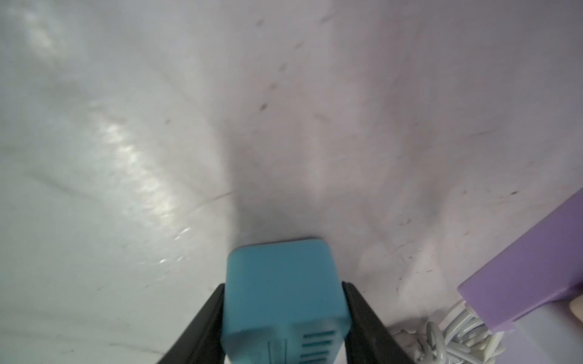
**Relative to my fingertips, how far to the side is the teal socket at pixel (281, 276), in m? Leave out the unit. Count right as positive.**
-0.003

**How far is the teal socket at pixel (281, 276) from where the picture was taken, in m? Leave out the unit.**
0.083

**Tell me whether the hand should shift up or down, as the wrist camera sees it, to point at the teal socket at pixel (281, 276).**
up

